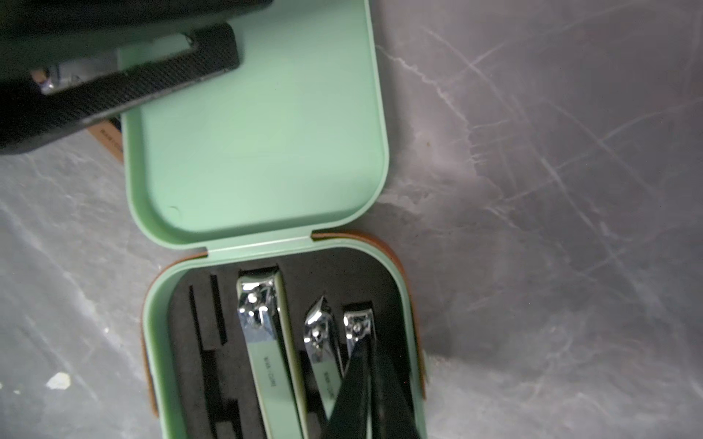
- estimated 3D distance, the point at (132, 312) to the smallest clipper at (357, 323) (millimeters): 101
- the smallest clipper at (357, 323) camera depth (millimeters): 93
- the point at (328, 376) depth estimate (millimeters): 98
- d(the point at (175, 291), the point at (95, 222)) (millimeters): 48
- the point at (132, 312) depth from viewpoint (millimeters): 109
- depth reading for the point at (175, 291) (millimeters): 99
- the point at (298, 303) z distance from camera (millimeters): 95
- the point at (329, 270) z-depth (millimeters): 93
